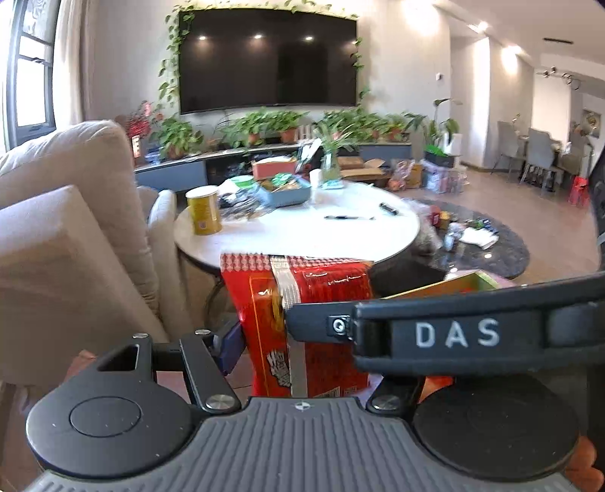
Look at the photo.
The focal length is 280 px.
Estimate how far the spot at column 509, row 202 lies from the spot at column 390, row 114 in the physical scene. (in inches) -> 65.6 in
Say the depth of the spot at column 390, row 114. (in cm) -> 255.6 cm
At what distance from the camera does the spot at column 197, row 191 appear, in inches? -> 27.9 in
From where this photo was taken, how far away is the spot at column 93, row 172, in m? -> 0.265 m
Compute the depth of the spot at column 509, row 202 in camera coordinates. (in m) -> 2.537 m
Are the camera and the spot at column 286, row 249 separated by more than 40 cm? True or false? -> true
